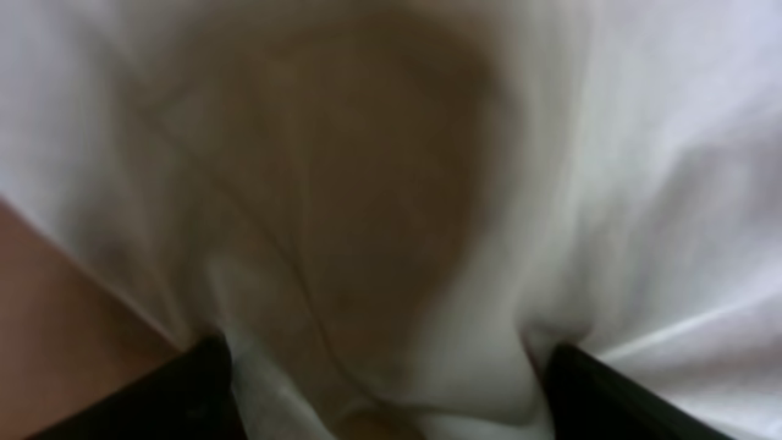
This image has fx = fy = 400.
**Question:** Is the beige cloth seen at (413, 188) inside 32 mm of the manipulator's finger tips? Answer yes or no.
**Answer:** no

